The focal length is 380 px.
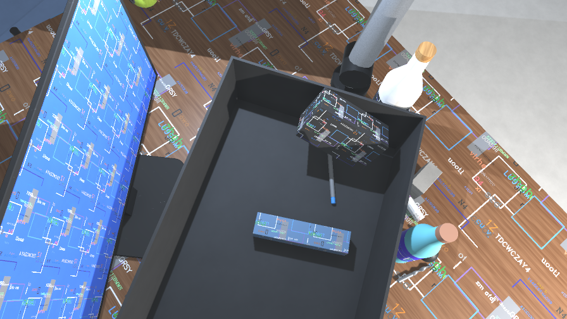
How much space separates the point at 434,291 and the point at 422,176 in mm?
239

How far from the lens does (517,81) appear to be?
1.75 meters

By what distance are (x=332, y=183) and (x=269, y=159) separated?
0.15 meters

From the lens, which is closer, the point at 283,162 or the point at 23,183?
the point at 23,183

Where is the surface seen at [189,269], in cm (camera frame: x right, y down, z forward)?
(-19.2, 22.5, 78.4)

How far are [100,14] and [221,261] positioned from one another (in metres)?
0.50

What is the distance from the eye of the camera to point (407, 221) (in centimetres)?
84.5

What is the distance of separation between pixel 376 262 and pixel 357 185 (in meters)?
0.19

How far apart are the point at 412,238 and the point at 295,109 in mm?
375

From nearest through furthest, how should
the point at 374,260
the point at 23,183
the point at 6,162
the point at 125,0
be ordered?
the point at 23,183
the point at 374,260
the point at 6,162
the point at 125,0

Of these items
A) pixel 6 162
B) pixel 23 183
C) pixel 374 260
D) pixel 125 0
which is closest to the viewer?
pixel 23 183

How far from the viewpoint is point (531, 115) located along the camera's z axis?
1.70 metres

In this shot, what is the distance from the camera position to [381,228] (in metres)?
0.78

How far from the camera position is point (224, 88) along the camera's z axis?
2.523 ft

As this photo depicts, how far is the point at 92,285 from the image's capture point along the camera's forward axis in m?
0.64

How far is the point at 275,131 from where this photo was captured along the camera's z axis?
35.27 inches

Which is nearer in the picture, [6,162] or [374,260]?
[374,260]

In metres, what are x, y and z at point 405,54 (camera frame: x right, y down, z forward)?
(0.314, -0.272, 0.990)

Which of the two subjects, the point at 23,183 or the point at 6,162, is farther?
the point at 6,162

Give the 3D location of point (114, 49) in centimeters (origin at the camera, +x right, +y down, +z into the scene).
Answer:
(-27.2, -17.7, 61.9)

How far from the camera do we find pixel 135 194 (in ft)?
2.68

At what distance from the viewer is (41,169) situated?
1.511ft

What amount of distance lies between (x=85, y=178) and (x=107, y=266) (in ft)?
0.66
